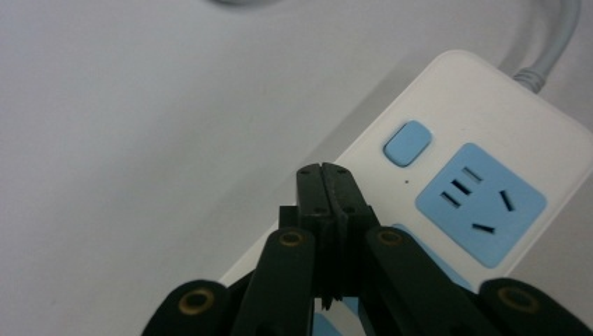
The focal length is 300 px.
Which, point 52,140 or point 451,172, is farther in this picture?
point 52,140

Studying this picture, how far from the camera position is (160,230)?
0.15 metres

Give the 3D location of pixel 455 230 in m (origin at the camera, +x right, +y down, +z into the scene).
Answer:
(0.057, 0.022, 0.108)

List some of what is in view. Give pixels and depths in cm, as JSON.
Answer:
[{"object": "light-blue button", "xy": [407, 142], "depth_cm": 11.7}]

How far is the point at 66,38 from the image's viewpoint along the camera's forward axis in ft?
0.60

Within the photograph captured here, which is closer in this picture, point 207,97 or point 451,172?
point 451,172

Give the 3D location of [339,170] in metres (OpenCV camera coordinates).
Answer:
(0.015, 0.001, 0.107)

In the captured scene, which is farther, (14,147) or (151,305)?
(14,147)

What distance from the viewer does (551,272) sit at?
5.01 inches

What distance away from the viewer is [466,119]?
0.12m

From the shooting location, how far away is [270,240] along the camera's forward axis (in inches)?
2.73

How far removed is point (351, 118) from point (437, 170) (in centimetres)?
5.4

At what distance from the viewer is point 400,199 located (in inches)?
4.44

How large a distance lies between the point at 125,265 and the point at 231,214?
5.5cm

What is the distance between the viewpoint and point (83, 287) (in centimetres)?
14.1

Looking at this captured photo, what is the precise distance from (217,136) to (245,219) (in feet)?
0.15

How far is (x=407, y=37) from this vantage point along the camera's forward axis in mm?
164

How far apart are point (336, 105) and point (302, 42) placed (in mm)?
43
